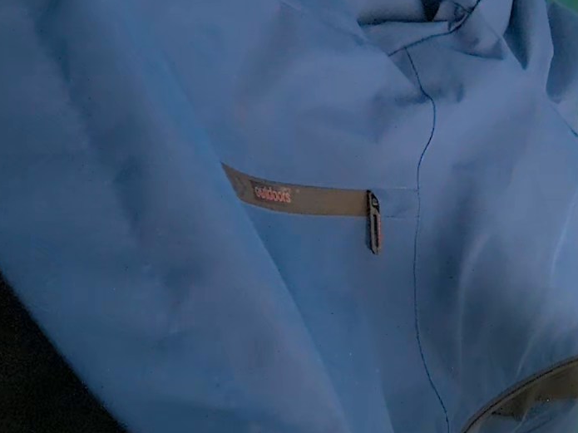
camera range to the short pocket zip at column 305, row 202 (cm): 25.5
